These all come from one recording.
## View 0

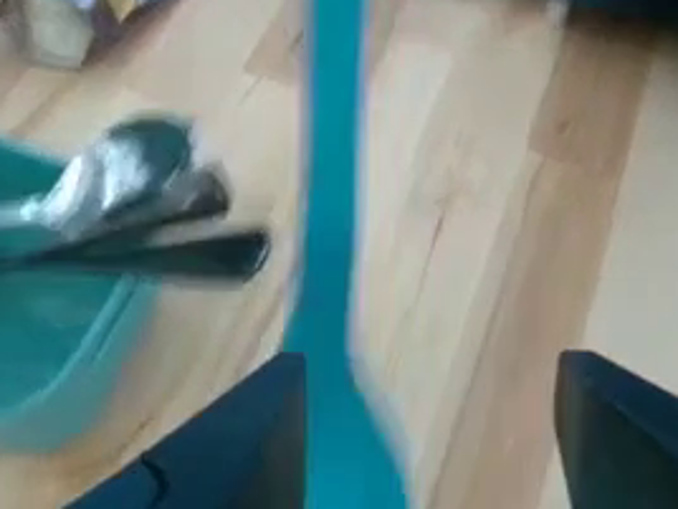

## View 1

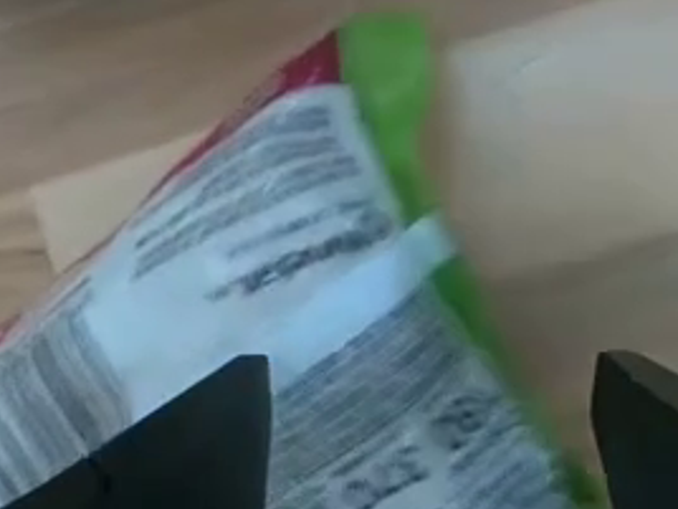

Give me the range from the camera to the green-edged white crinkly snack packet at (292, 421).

Approximately 11.6 cm.

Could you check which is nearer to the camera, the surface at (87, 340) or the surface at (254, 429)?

Pretty sure it's the surface at (254, 429).

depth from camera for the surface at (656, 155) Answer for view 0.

35.6 cm from the camera.

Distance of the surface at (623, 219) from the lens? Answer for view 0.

It's roughly 33.8 cm from the lens.

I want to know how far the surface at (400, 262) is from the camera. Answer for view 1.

12.0 cm.

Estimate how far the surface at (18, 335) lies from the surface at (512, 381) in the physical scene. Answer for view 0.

Around 17.9 cm.

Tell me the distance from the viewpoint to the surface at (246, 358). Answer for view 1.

It's roughly 10.3 cm from the lens.

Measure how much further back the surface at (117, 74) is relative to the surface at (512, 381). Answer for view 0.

7.2 cm farther.

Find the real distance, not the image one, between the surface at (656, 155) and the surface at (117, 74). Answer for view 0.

~24.3 cm

